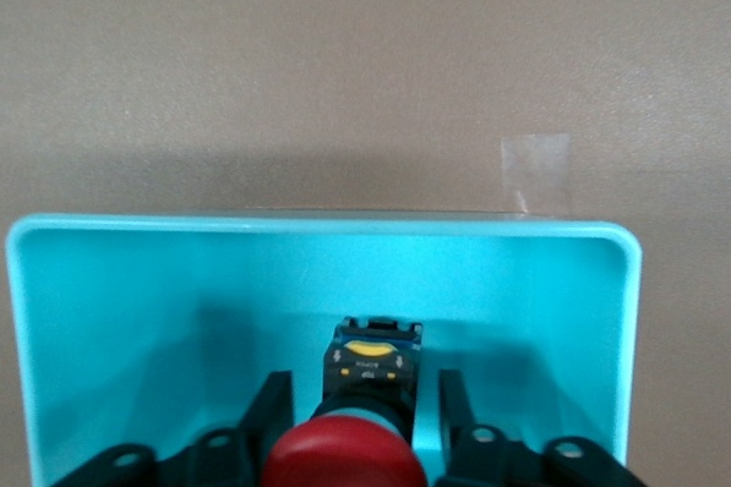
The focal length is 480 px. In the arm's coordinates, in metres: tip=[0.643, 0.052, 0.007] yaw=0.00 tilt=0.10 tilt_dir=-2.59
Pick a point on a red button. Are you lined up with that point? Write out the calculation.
Red button: at (333, 459)
Spot straight below the gripper: (373, 369)
Error right in the image ≈ 0.003 m
Error up in the image ≈ 0.019 m (measured in the arm's xy plane; from this camera angle, the point appears below the landing spot)
Image right, in the arm's axes = (cos(yaw), sin(yaw)) = (cos(0.00), sin(0.00)) = (1.000, 0.000)
Image up, in the arm's axes = (-sin(yaw), cos(yaw)) = (0.000, 1.000)
Move = error right · image right + error up · image up = 0.003 · (1.000, 0.000) + 0.019 · (0.000, 1.000) = (0.003, 0.019) m
Goal = tip + move = (0.643, 0.052) + (0.003, 0.019) = (0.646, 0.071) m
Length of the move = √(0.003² + 0.019²) = 0.019 m
Lined up (within 0.02 m)? 0.019 < 0.02, so yes
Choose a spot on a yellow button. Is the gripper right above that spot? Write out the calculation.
Yellow button: at (365, 349)
Spot straight below the gripper: (373, 369)
Error right in the image ≈ 0.004 m
Error up in the image ≈ 0.026 m
Image right, in the arm's axes = (cos(yaw), sin(yaw)) = (cos(0.00), sin(0.00)) = (1.000, 0.000)
Image up, in the arm's axes = (-sin(yaw), cos(yaw)) = (0.000, 1.000)
Move = error right · image right + error up · image up = 0.004 · (1.000, 0.000) + 0.026 · (0.000, 1.000) = (0.004, 0.026) m
Goal = tip + move = (0.643, 0.052) + (0.004, 0.026) = (0.647, 0.078) m
Length of the move = √(0.004² + 0.026²) = 0.026 m
Lined up (within 0.02 m)? 0.026 ≥ 0.02, so no
